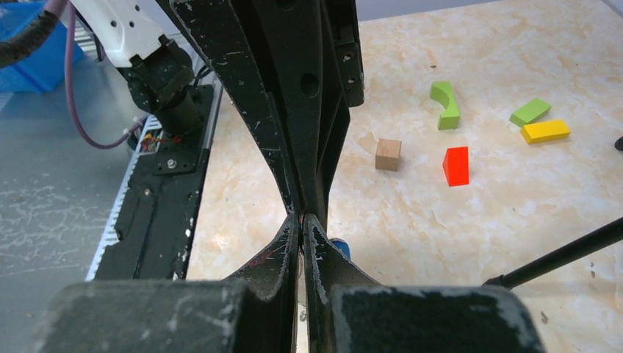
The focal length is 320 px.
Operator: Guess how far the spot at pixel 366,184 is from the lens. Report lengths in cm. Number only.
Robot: 42.3
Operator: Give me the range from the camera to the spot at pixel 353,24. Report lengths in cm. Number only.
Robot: 14.4
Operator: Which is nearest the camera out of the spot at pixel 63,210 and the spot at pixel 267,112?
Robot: spot at pixel 267,112
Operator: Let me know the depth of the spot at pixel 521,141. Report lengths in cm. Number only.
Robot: 42.6
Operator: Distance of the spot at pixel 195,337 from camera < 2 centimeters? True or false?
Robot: false
